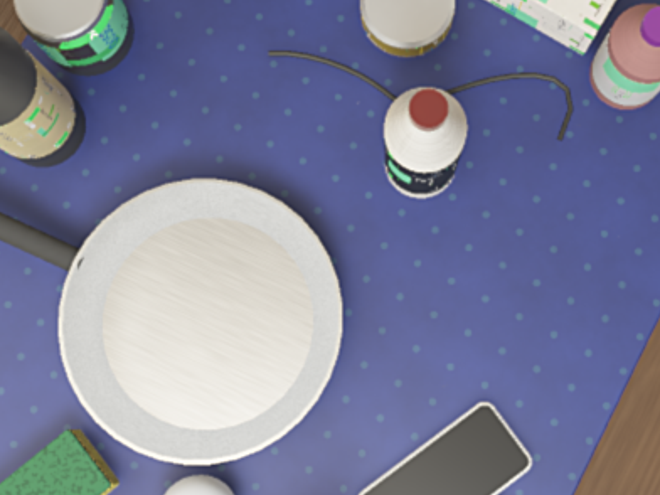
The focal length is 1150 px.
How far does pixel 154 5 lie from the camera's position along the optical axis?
3.510 ft

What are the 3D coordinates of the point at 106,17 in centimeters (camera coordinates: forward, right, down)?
(97.5, -18.9, -19.5)

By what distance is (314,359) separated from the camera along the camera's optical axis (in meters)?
1.002

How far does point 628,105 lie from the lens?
1020 millimetres

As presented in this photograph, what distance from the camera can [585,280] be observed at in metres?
1.017

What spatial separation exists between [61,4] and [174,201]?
0.192 m

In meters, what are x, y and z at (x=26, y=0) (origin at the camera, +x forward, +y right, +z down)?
(0.961, -0.253, -0.205)

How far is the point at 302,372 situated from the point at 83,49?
33.5 centimetres

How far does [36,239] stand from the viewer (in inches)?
39.08

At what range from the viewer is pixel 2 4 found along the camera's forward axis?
1.685 m

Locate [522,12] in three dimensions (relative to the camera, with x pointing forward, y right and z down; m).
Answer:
(1.032, 0.175, -0.213)

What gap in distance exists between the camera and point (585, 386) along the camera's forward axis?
1.005 meters

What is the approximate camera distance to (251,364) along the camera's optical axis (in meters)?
1.017

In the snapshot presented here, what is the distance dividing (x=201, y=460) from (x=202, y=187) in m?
0.231

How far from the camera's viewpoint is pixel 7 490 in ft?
3.216
